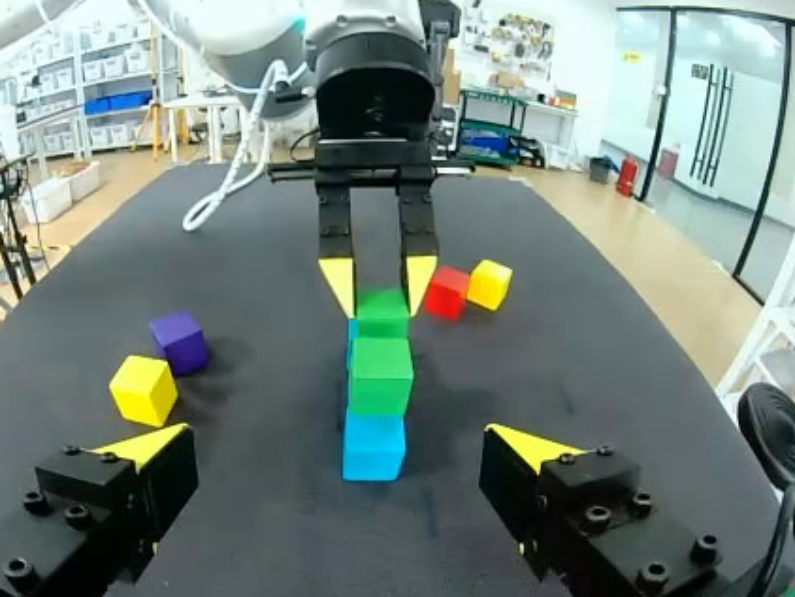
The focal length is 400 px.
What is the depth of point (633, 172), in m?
3.46
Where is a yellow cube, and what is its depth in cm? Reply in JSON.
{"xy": [142, 385], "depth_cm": 20.3}
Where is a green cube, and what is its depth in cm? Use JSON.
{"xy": [381, 371], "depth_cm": 18.9}
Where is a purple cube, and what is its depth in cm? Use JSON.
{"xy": [176, 332], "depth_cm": 24.7}
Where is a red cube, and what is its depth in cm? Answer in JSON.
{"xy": [447, 287], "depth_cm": 32.1}
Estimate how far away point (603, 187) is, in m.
3.67
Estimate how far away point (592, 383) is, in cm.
26.4
